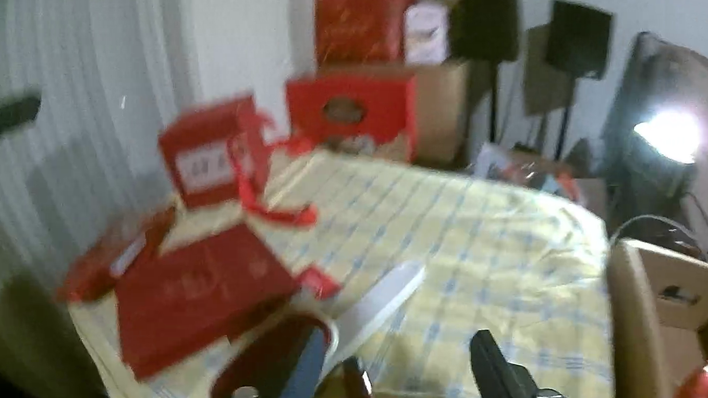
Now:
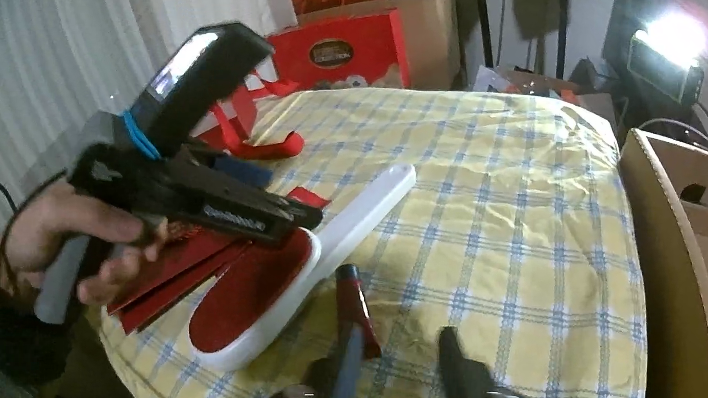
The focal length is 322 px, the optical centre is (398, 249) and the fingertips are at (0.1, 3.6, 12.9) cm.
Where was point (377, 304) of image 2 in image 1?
[384, 392]
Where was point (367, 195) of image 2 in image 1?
[380, 290]
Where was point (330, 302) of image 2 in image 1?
[340, 389]
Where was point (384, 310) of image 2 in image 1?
out of view
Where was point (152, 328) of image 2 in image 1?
[164, 380]
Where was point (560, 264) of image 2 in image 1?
[542, 368]
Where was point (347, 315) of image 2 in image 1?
out of view
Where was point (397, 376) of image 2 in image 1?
out of view
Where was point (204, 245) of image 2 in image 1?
[219, 304]
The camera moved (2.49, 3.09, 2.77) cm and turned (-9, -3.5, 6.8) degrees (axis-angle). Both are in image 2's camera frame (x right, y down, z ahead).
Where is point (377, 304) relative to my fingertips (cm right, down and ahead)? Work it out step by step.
Same point in image 1: (384, 392)
Lens distortion: small
Without the rotation = (384, 392) rotated by (9, 3.5, -6.8) degrees = (417, 335)
Shift in x = 417 - 377 = 40 px
Pixels from centre = 417 - 398 = 19 px
Depth = (focal length * move right - pixels from centre * move ahead) / shift = (322 * 2.49 - 19 * 2.77) / 40 = (801.78 - 52.63) / 40 = 749.15 / 40 = 18.7 cm
Right of the camera = (x - centre x) * depth / focal length = (377 - 398) * 18.7 / 322 = -1.2 cm
Down from the camera = (y - centre y) * depth / focal length = (304 - 249) * 18.7 / 322 = 3.2 cm
Offset = (right, down, depth) - fingertips = (-1.2, 3.2, 18.7) - (0.1, 3.6, 12.9) = (-1.3, -0.4, 5.8) cm
Between the fingers? no
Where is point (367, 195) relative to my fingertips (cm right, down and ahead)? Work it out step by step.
Same point in image 1: (380, 290)
Lens distortion: small
Without the rotation = (380, 290) rotated by (9, 3.5, -6.8) degrees = (402, 240)
Shift in y = 240 - 195 = 45 px
Pixels from centre = 240 - 249 = -9 px
Depth = (focal length * move down - pixels from centre * move ahead) / shift = (322 * 3.09 - (-9) * 2.77) / 45 = (994.98 - (-24.93)) / 45 = 1019.91 / 45 = 22.7 cm
Right of the camera = (x - centre x) * depth / focal length = (367 - 398) * 22.7 / 322 = -2.2 cm
Down from the camera = (y - centre y) * depth / focal length = (195 - 249) * 22.7 / 322 = -3.8 cm
Offset = (right, down, depth) - fingertips = (-2.2, -3.8, 22.7) - (0.1, 3.6, 12.9) = (-2.3, -7.4, 9.8) cm
Between the fingers? no
